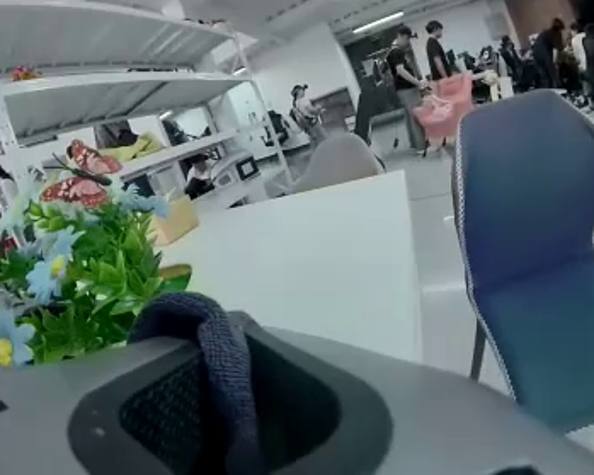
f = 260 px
The camera is separated from the spot at (133, 108) by 1374 mm.
The range from the camera to the spot at (431, 194) is 2171 mm.
Seen from the camera, the spot at (342, 244) lies at a depth of 316 mm.
The 3D distance between the spot at (409, 239) and the spot at (353, 232) comes to 77 mm.
